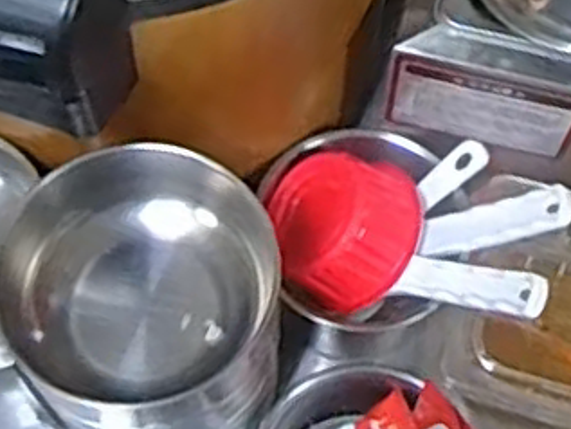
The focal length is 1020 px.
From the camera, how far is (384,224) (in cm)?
71.4

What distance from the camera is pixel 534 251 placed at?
2.412 ft

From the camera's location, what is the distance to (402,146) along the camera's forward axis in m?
0.73

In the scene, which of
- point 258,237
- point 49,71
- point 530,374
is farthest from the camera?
point 530,374

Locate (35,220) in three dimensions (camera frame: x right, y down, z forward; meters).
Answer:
(-0.154, 0.004, 0.628)

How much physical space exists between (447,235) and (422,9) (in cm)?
15.9

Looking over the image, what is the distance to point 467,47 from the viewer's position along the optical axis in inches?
26.52

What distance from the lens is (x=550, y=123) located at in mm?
705

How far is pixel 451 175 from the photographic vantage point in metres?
0.74

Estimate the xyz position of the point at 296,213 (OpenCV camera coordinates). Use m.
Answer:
(0.008, -0.001, 0.751)

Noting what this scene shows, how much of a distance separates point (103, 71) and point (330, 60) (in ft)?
0.77

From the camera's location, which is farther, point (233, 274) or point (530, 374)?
point (530, 374)

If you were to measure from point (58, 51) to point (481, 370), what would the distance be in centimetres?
37.4

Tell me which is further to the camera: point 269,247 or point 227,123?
point 227,123

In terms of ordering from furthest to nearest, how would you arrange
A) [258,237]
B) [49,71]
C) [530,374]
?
[530,374]
[258,237]
[49,71]

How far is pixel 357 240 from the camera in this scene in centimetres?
70.6

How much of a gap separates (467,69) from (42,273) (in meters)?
0.30

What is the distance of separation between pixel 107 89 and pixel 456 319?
1.007ft

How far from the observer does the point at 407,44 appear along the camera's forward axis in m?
0.67

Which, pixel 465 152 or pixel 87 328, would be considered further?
pixel 465 152

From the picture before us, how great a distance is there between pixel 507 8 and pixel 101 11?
310 mm

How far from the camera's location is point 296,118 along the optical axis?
2.481ft

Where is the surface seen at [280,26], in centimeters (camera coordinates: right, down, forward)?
(-0.4, -12.8, 70.2)
